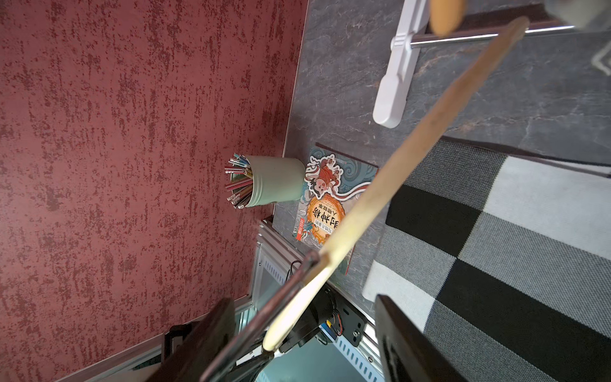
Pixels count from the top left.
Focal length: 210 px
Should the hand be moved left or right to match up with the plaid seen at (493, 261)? Right, judging by the image.
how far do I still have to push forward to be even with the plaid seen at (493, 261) 158 millimetres from the fingertips.
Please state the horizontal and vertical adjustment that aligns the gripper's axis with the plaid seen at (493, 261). The gripper should go 260 millimetres to the right and 127 millimetres down.
